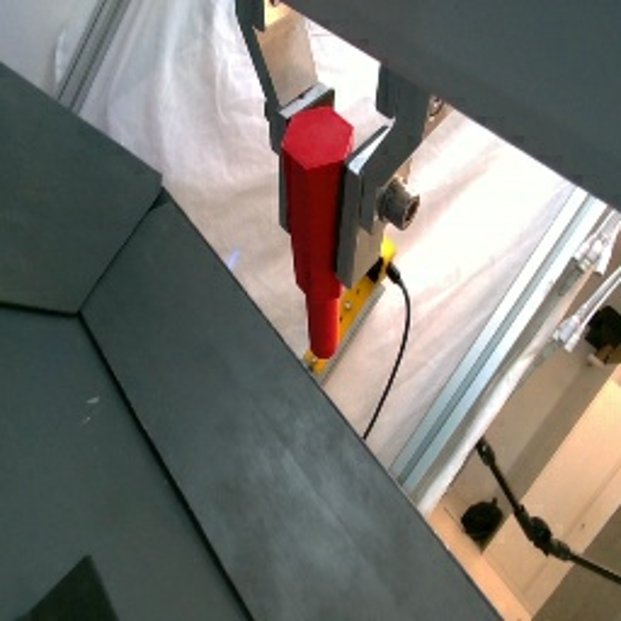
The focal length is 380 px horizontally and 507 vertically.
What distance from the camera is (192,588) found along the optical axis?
0.36 m

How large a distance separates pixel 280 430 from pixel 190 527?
0.430 feet

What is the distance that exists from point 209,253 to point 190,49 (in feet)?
1.01

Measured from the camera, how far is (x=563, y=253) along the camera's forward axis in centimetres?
49.2

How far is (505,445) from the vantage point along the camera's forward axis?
3.99 meters

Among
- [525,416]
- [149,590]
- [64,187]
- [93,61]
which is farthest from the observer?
[525,416]

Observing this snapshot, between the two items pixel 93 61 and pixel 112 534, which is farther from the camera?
pixel 93 61

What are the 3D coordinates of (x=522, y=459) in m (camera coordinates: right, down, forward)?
(2.244, 1.124, 3.848)

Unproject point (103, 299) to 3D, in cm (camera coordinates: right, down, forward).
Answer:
(-27.9, -1.4, 52.7)

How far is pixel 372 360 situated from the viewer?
0.57 m

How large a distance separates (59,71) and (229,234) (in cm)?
58.9

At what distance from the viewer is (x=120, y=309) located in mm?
523

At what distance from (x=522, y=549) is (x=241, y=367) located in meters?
3.26

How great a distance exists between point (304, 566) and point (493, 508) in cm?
339.1

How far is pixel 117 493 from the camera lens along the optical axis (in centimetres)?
37.2

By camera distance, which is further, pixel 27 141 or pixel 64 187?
pixel 64 187

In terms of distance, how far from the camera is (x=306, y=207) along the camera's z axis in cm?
11.4

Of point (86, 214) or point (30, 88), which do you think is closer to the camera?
point (30, 88)

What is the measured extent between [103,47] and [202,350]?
0.67 meters

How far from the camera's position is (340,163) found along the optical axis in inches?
4.27

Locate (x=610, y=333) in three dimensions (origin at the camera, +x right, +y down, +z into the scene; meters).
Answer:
(3.350, 0.166, 4.104)

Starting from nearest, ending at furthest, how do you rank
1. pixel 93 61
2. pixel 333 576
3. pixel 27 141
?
pixel 333 576 → pixel 27 141 → pixel 93 61

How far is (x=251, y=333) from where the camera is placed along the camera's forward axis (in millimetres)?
538
